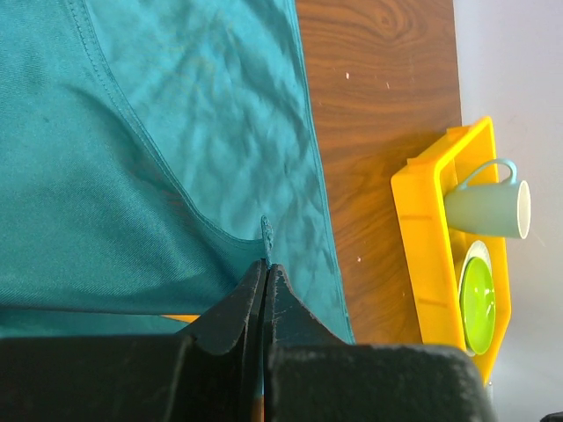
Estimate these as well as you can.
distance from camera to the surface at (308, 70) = 31.1 centimeters
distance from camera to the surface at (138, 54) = 20.2 centimeters
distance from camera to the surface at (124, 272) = 18.5 centimeters
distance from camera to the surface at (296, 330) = 7.9 centimeters
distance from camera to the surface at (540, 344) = 65.5 centimeters
